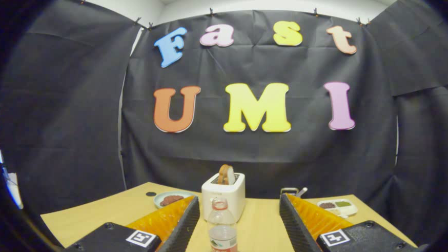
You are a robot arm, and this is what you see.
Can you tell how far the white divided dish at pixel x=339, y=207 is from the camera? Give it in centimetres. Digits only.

44.7

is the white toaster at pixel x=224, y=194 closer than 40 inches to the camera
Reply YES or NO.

YES.

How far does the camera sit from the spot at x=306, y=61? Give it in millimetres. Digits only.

820

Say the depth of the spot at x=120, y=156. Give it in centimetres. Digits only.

105.7

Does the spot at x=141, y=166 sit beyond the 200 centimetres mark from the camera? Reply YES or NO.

NO.

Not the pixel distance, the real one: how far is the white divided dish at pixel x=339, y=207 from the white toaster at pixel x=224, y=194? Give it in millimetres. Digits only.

445

